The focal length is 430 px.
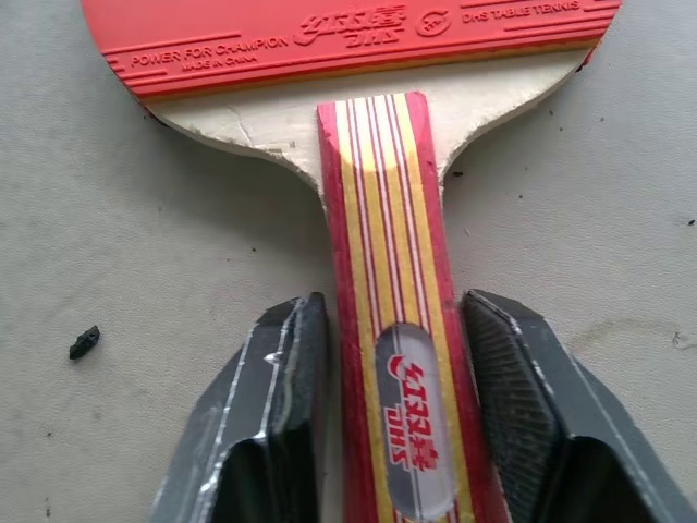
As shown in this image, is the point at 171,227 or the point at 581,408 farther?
the point at 171,227

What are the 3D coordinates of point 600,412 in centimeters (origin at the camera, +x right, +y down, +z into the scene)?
(3.7, 2.1, 6.0)

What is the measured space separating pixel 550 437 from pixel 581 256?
0.058 meters

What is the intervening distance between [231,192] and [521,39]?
0.080 meters

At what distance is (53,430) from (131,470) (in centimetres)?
2.1

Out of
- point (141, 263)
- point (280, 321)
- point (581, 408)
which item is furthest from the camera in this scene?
point (141, 263)

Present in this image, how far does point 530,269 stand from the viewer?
103mm

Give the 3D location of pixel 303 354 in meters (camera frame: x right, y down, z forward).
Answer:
(-0.007, 0.016, 0.073)

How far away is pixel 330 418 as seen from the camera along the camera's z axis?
0.097 meters

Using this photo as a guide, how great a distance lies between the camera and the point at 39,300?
0.343 feet

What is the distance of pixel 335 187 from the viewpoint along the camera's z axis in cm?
9.0

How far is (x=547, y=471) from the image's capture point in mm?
61

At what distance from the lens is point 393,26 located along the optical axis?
10.2cm

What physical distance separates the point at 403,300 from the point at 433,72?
0.189 ft

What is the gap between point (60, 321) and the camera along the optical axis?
103 millimetres

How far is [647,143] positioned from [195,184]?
0.383ft

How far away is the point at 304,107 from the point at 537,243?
6.5 cm

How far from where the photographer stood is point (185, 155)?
0.113 m

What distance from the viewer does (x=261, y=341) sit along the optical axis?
0.074 meters

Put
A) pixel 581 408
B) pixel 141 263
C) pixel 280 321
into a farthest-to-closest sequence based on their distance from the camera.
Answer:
1. pixel 141 263
2. pixel 280 321
3. pixel 581 408

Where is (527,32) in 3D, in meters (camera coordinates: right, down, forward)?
(0.044, -0.055, 0.101)

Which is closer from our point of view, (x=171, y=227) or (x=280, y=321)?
(x=280, y=321)

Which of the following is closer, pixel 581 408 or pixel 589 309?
pixel 581 408
